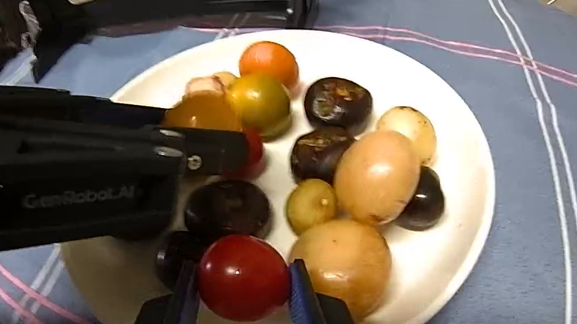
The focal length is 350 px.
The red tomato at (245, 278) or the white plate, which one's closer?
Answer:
red tomato
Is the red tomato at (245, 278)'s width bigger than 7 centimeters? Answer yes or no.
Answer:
no
